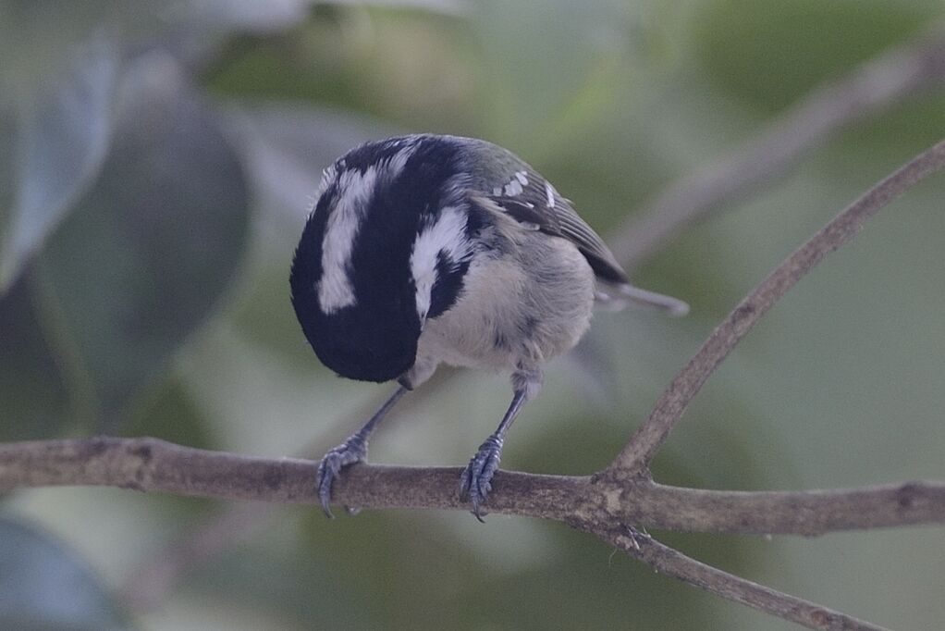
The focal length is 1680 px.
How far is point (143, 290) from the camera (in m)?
0.358
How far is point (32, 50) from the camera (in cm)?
34.8
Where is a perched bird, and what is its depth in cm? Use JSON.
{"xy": [446, 277], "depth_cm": 28.5}
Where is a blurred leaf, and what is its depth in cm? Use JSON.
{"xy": [146, 238], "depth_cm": 36.8}
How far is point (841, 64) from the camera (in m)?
0.451
